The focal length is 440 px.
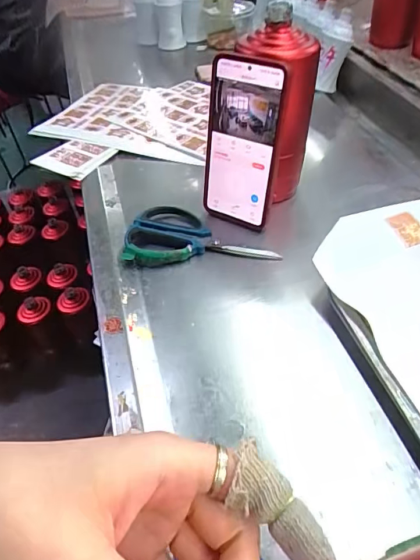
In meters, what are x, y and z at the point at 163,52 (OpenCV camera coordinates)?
(-0.109, -0.530, 1.019)

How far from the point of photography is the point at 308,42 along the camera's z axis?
42.7cm

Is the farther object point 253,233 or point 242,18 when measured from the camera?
point 242,18

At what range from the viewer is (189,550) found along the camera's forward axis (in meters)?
0.193

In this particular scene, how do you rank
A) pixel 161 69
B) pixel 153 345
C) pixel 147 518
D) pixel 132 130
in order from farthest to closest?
pixel 161 69 → pixel 132 130 → pixel 153 345 → pixel 147 518

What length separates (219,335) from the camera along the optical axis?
1.285 feet

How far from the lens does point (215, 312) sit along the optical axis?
406 mm

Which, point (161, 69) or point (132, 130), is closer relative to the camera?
point (132, 130)

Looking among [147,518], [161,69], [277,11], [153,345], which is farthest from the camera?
[161,69]

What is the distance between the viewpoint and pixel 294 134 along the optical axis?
0.466 m

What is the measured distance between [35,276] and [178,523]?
0.988 meters

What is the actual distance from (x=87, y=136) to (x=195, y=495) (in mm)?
580

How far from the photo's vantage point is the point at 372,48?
0.827 meters

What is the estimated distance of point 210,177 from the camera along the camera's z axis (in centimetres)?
49.3

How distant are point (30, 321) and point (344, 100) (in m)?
0.801

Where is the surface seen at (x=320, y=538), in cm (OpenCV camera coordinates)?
(4.4, 10.3, 17.4)

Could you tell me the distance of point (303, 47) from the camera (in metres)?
0.425

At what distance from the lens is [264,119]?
427 mm

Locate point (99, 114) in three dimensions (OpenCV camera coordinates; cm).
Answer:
(-18.0, -27.1, 71.4)

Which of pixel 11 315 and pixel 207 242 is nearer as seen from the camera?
pixel 207 242

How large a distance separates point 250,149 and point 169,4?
73.0cm

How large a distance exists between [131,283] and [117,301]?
0.032 metres

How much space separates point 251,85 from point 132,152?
0.251 m
